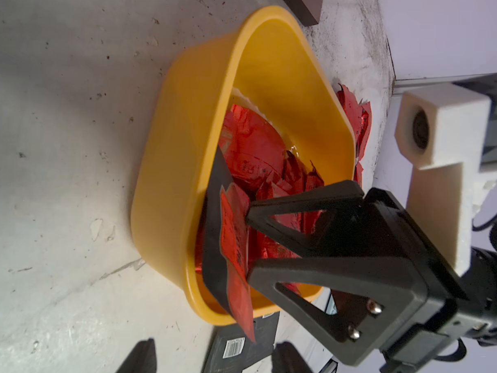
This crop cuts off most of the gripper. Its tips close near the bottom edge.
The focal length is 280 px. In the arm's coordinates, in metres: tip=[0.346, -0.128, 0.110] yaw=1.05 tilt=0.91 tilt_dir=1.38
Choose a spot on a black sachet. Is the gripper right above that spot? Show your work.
Black sachet: pixel (212, 242)
Going straight down, the gripper lands at: (87, 274)
Offset right in the picture ≈ 0.025 m
Offset up in the picture ≈ 0.027 m
Picture right, in the arm's axes = (cos(yaw), sin(yaw)) = (cos(1.05), sin(1.05)) = (0.498, 0.867)
Picture up, in the arm's axes = (-sin(yaw), cos(yaw)) = (-0.867, 0.498)
Move = offset right · picture right + offset up · picture up = 0.025 · (0.498, 0.867) + 0.027 · (-0.867, 0.498) = (-0.011, 0.035) m
Target = tip + move = (0.346, -0.128) + (-0.011, 0.035) = (0.335, -0.093) m
Length of the move = √((-0.011)² + 0.035²) = 0.037 m
Lined up (within 0.02 m)? 0.037 ≥ 0.02, so no
